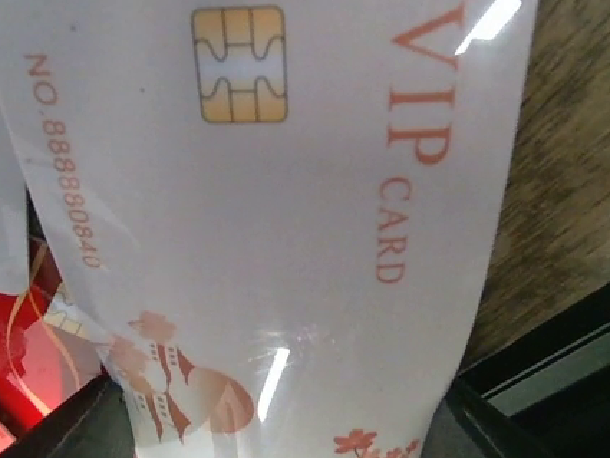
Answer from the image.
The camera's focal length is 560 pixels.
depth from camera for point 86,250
roughly 6.9 cm
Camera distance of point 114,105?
roughly 5.7 cm
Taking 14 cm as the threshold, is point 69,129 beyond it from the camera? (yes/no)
no
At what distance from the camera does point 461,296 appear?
roughly 7.3 cm
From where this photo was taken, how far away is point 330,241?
roughly 6.6 cm
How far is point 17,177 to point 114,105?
roughly 1.8 cm
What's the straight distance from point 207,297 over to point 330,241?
roughly 1.8 cm
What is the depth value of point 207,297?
roughly 7.1 cm
